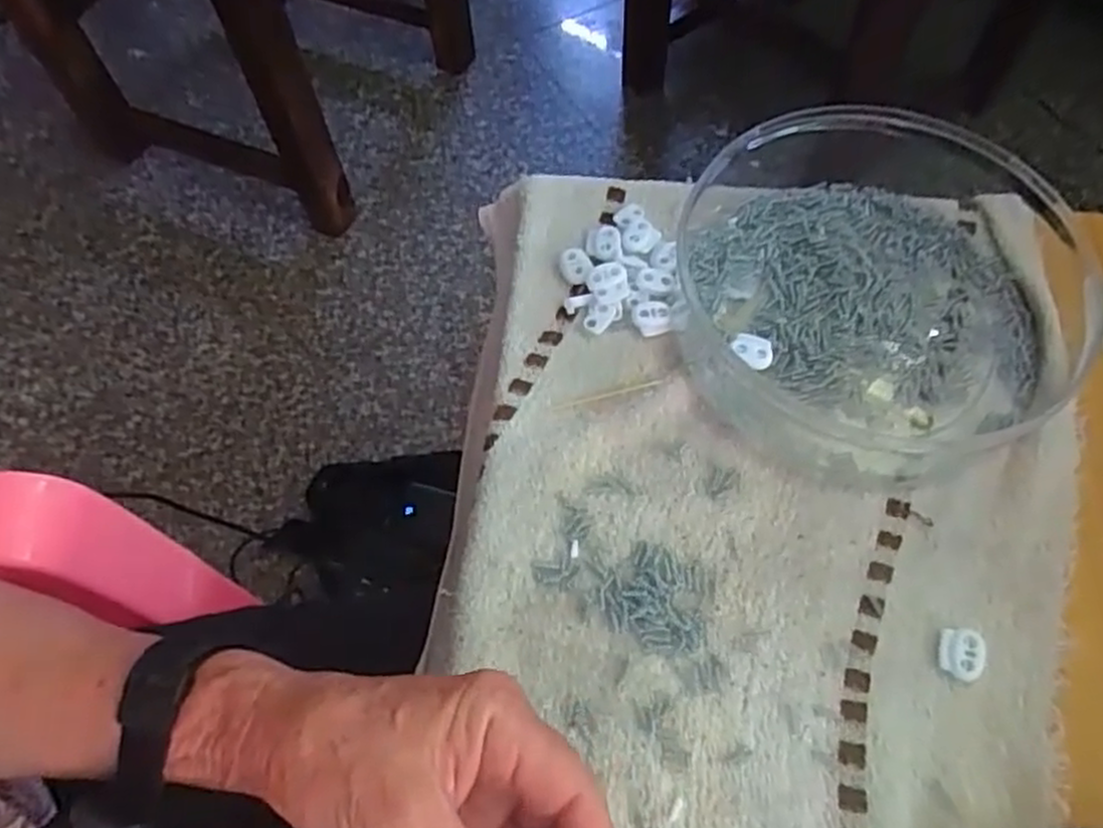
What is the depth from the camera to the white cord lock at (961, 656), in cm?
33.5
